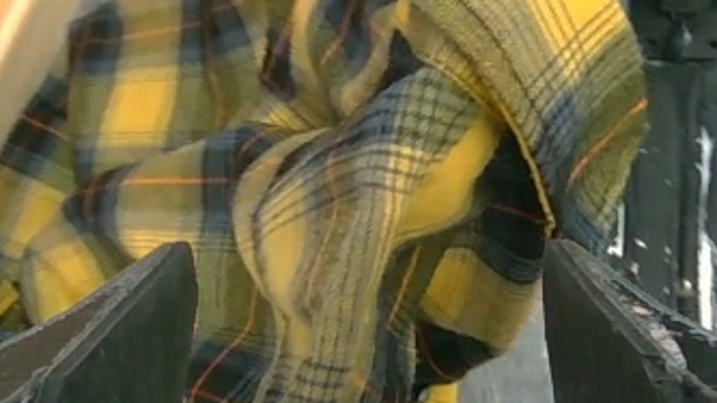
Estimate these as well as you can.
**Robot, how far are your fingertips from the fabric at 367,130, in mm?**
34 mm.

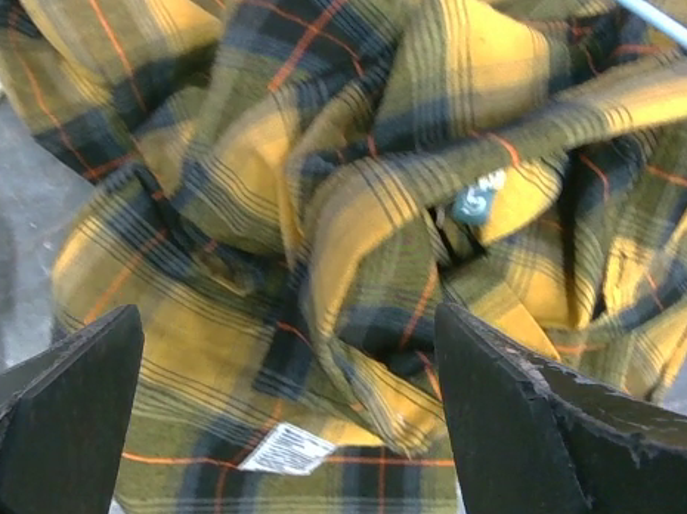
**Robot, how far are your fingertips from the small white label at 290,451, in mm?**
164 mm.

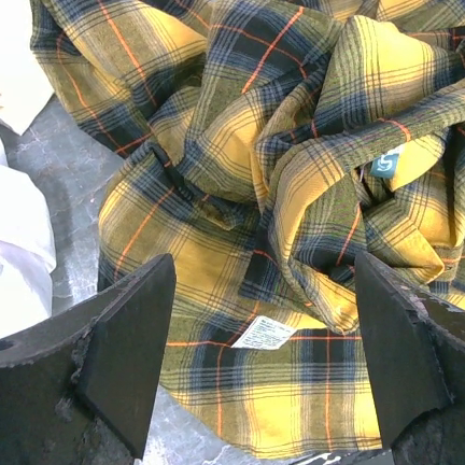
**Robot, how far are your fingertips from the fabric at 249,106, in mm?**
126 mm.

